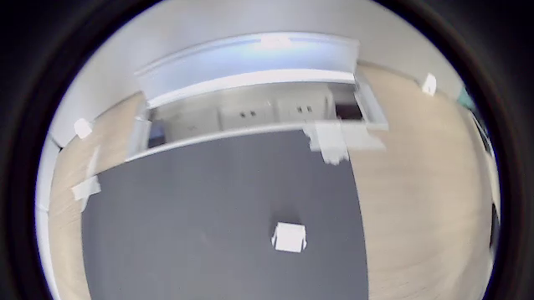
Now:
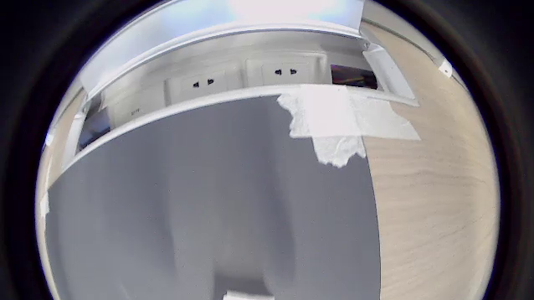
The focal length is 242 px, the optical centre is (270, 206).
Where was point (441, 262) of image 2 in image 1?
[409, 224]
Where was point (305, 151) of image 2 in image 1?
[317, 157]
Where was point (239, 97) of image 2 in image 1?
[282, 127]
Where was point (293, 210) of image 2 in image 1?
[312, 185]
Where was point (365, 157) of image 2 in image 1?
[349, 160]
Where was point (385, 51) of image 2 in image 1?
[370, 90]
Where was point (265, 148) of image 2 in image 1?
[297, 155]
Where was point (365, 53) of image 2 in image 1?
[355, 94]
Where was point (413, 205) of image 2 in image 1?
[380, 186]
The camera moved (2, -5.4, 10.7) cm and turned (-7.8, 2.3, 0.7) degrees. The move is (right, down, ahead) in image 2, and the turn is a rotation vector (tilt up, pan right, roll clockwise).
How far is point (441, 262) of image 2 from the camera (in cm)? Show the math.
Same point in image 1: (409, 224)
Lens distortion: too large to triangulate
Depth by eye ≈ 11.6 cm
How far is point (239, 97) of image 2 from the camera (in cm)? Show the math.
Same point in image 1: (282, 127)
Lens distortion: too large to triangulate
Depth by eye ≈ 12.1 cm
